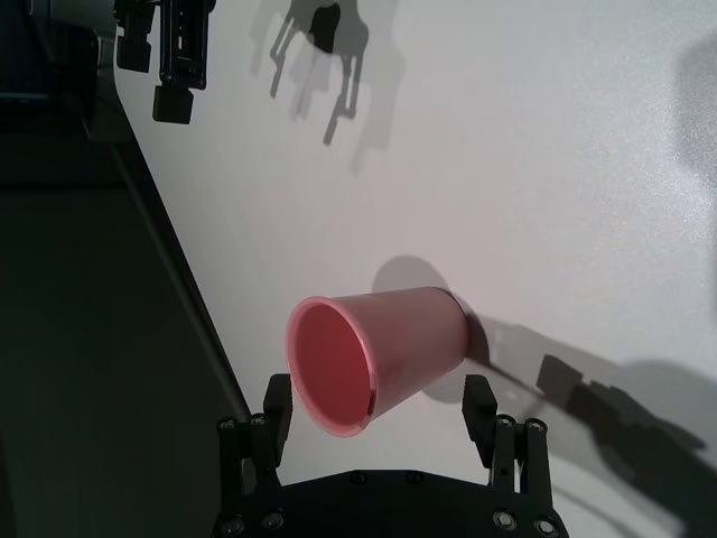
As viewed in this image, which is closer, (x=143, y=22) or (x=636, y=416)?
(x=636, y=416)

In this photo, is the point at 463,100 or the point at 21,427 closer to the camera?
the point at 463,100

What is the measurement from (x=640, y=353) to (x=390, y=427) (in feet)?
0.558

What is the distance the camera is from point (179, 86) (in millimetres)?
223

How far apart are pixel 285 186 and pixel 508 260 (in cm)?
20.6

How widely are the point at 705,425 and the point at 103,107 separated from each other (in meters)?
1.197

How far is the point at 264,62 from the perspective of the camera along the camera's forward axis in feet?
1.184

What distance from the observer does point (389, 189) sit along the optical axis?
0.274m

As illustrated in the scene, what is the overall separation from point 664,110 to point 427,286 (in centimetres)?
14.1

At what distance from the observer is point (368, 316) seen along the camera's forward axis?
0.195 meters

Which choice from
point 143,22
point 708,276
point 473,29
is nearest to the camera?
point 708,276

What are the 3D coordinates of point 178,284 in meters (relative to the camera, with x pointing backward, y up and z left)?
(-0.901, -0.032, 0.362)

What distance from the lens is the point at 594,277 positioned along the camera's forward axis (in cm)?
18.9

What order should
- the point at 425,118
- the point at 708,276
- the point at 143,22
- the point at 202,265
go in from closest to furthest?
the point at 708,276 < the point at 425,118 < the point at 143,22 < the point at 202,265

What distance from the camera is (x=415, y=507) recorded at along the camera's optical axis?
102mm

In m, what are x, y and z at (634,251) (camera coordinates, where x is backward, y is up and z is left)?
(-0.176, 0.007, -0.113)

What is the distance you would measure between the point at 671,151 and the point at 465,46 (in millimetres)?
110

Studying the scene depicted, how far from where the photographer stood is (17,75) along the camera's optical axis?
2.734ft

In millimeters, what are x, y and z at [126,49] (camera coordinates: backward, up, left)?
(-274, 138, 144)

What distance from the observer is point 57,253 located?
1056mm

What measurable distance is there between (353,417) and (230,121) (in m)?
0.323

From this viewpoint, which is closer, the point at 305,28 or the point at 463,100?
the point at 463,100

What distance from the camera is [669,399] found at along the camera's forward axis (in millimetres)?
173
